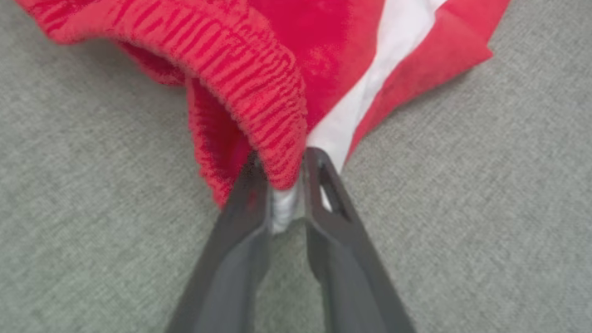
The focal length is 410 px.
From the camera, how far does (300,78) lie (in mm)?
103

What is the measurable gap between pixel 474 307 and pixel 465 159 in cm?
4.6

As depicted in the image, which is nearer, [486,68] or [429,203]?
[429,203]

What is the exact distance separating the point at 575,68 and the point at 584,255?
0.077 meters

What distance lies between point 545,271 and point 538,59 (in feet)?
0.274

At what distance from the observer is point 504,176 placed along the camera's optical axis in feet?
0.437

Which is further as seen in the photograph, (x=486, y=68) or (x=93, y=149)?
(x=486, y=68)

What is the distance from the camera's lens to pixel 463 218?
0.125 metres

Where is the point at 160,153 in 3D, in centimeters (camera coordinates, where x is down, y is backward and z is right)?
(-0.4, -11.8, -3.9)

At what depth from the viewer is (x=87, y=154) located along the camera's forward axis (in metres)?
0.115

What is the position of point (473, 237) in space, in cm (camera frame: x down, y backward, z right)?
(2.1, -12.4, 5.4)

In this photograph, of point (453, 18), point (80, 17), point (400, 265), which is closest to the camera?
point (80, 17)

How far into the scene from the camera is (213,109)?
10.2 centimetres

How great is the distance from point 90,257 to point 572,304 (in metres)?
0.136

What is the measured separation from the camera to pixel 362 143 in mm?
129

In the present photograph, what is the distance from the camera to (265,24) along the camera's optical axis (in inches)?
3.77

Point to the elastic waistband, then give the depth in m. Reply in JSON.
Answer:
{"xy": [217, 53], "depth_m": 0.087}

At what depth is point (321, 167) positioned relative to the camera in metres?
0.095
